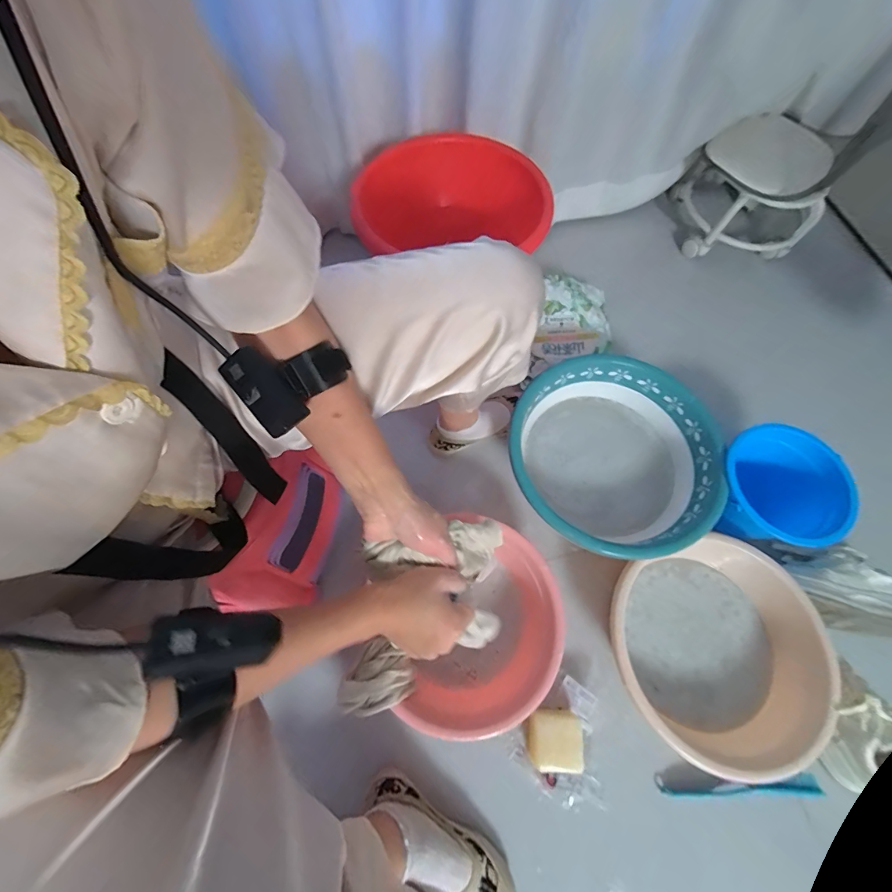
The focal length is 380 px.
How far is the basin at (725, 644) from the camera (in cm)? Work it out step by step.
Edges: (722, 534), (722, 780)
Actual span ≈ 39.1 cm
Span in pixels = 780 - 534 = 246 px
Distance = focal length × actual span / span in pixels = 380 × 39.1 / 246 = 60.4 cm
